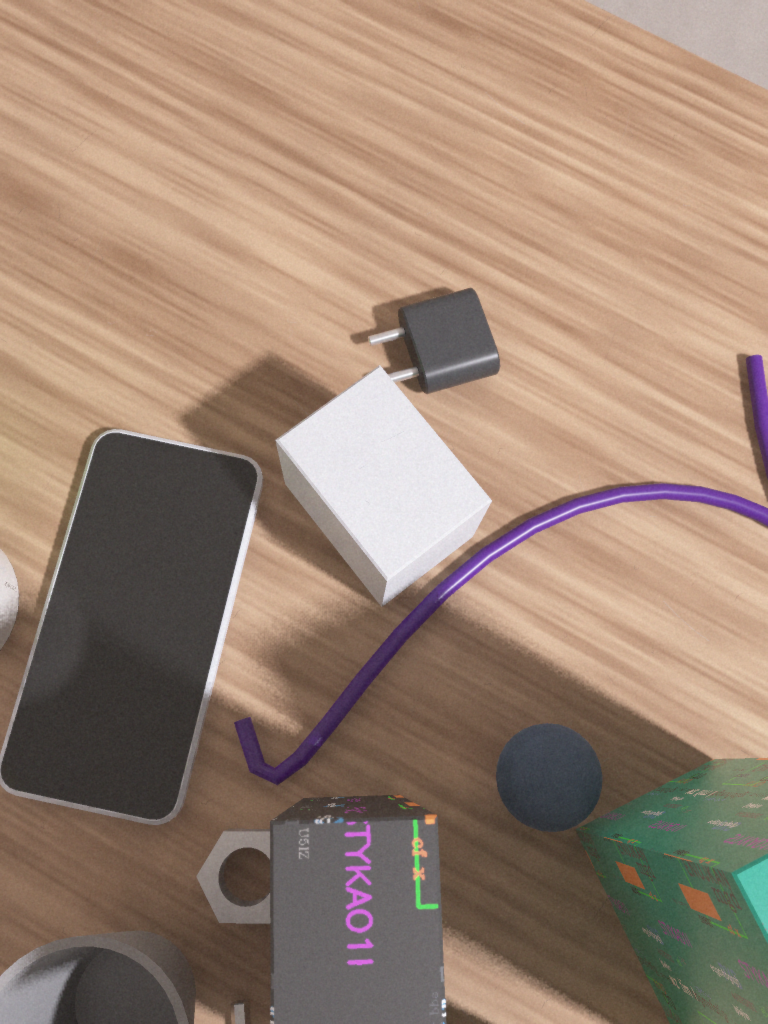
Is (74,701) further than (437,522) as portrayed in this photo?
Yes

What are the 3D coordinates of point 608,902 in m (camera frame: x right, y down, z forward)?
(0.087, 0.151, 0.391)

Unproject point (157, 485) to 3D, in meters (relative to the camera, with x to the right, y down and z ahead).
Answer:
(-0.094, -0.011, 0.417)

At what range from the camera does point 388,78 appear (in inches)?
18.82

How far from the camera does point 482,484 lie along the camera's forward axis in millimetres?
431

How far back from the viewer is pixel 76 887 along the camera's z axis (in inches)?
15.19

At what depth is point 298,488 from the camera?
1.312 ft

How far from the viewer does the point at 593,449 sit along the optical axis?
43.6cm

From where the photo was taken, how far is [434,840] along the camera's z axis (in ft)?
0.738

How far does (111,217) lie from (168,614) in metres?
0.185

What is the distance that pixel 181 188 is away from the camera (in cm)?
46.0

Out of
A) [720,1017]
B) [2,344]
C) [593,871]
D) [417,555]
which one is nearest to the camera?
[720,1017]

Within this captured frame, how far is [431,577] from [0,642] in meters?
0.174

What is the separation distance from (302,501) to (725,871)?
228 millimetres

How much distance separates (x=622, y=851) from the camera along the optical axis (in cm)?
33.3

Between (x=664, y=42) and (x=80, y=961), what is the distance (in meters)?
0.476

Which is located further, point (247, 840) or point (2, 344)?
point (2, 344)
